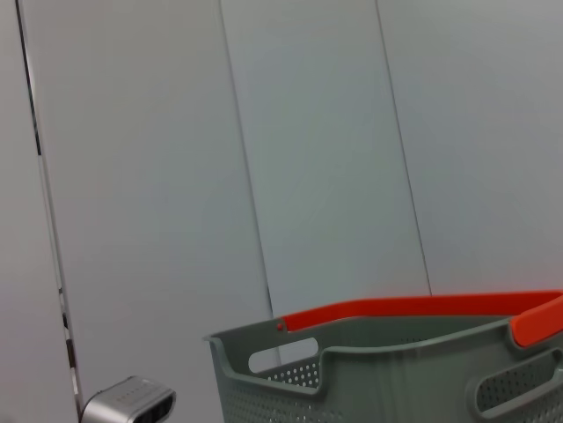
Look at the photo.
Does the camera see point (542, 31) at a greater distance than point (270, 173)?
No.
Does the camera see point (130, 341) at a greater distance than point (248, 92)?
No.
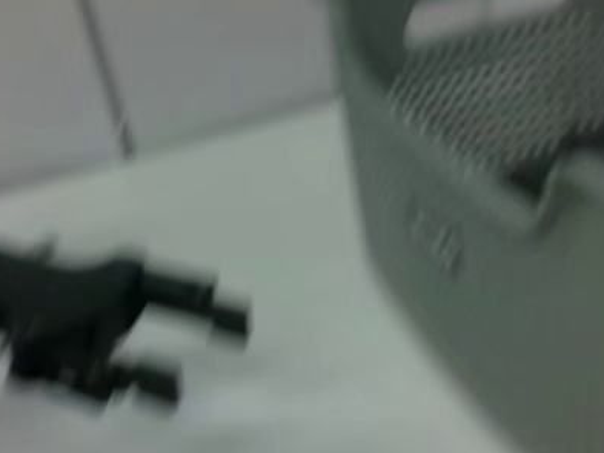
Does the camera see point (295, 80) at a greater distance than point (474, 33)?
Yes.
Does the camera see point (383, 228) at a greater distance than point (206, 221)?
No.
